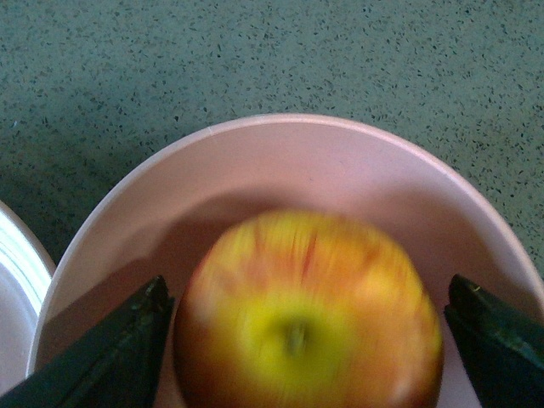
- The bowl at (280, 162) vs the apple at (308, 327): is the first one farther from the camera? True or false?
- True
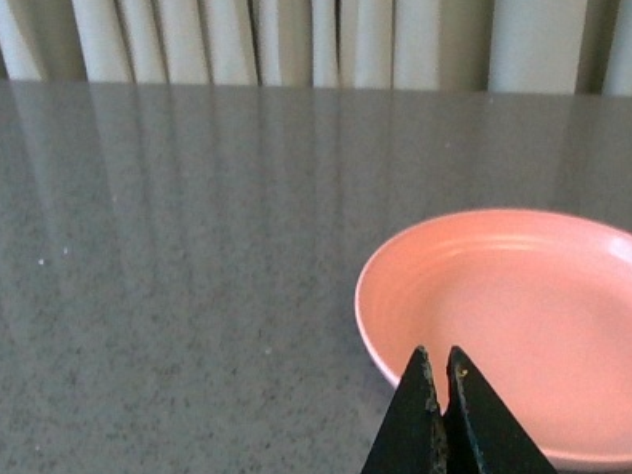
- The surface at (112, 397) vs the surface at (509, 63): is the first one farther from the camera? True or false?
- False
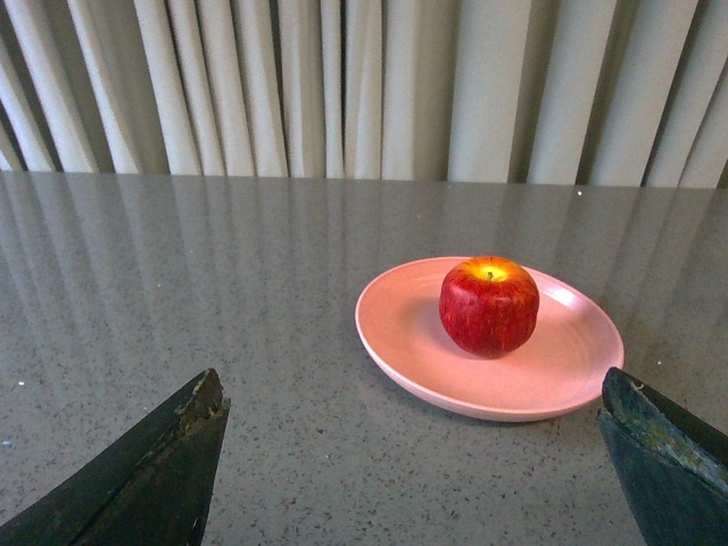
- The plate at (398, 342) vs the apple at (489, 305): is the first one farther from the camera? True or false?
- True
